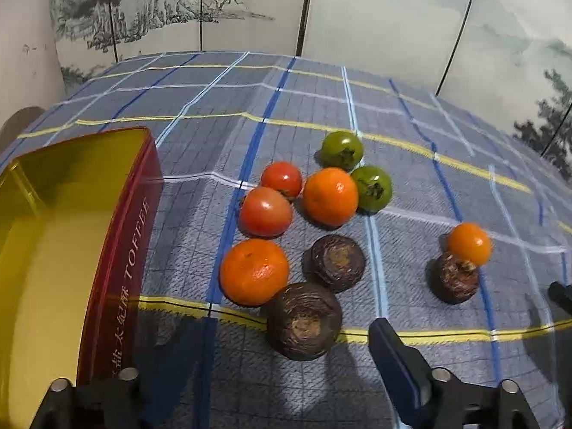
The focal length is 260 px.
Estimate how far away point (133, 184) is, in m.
0.138
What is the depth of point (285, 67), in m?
0.400
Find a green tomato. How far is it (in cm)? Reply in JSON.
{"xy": [374, 188], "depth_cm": 17.9}
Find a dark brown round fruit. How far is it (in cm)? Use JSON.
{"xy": [454, 279], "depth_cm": 15.4}
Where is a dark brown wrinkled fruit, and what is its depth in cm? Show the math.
Pixel: (303, 316)
Endpoints: (267, 321), (341, 322)
Size in the image = √((341 − 267)² + (322 − 321)²) = 74 px
True size ≈ 3.8 cm
Distance from the camera = focal length × true size ÷ size in the image = 260 × 3.8 ÷ 74 = 13.4 cm
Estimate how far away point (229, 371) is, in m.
0.127
